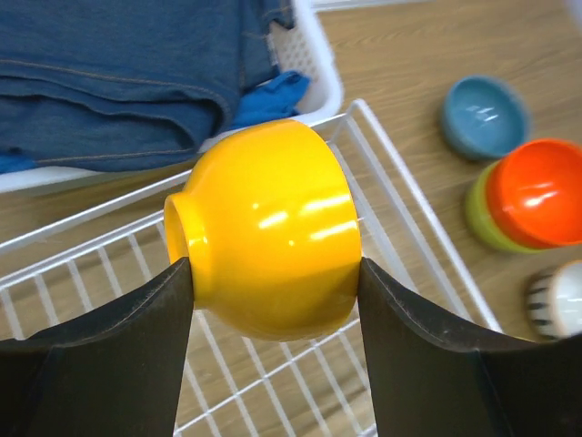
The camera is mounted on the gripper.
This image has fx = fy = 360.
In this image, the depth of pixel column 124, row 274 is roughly 347 mm.
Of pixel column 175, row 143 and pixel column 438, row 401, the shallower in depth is pixel column 438, row 401.
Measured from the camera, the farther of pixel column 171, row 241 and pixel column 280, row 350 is pixel column 280, row 350.
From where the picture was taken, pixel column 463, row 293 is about 414 mm away.
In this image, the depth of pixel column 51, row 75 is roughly 259 mm.
